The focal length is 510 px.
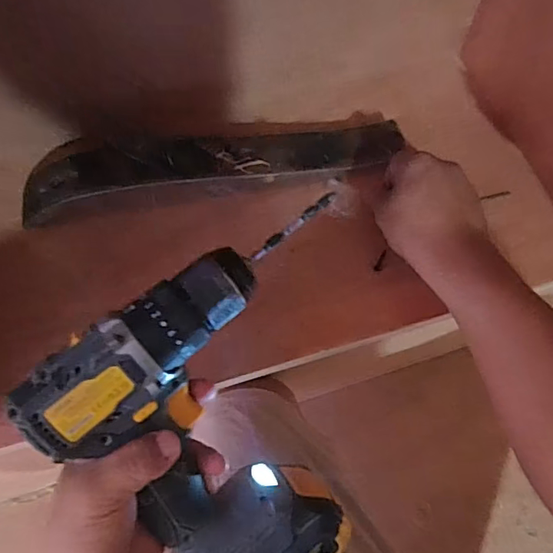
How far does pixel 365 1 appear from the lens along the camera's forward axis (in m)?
0.50

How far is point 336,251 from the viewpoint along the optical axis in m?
0.46

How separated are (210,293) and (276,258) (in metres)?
0.15

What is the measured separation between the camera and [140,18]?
0.47 meters

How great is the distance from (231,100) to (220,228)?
5.49 inches

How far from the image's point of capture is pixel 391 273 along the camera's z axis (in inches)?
17.78

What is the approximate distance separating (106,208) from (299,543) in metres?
0.32

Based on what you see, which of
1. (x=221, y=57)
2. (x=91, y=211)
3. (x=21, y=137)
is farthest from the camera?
(x=21, y=137)

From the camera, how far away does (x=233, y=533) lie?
32.5 cm

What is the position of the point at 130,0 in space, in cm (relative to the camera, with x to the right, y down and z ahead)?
(-13.2, -25.0, 45.9)

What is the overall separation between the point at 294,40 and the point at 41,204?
0.961 ft

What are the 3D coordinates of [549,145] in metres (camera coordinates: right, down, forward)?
(0.259, -0.124, 0.481)

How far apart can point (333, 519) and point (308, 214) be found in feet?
0.68

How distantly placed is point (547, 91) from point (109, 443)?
0.47 m

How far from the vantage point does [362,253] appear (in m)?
0.46

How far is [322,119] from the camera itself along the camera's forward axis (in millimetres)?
546

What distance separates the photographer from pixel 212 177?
0.48m

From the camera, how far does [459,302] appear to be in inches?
14.43

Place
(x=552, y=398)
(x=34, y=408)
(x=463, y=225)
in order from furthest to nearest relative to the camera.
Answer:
(x=463, y=225), (x=552, y=398), (x=34, y=408)

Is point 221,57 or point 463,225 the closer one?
point 463,225

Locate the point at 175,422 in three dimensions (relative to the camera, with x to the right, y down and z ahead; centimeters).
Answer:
(-6.3, 9.1, 31.6)

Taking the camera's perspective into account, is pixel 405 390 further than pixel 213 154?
Yes

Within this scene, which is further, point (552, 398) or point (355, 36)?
point (355, 36)
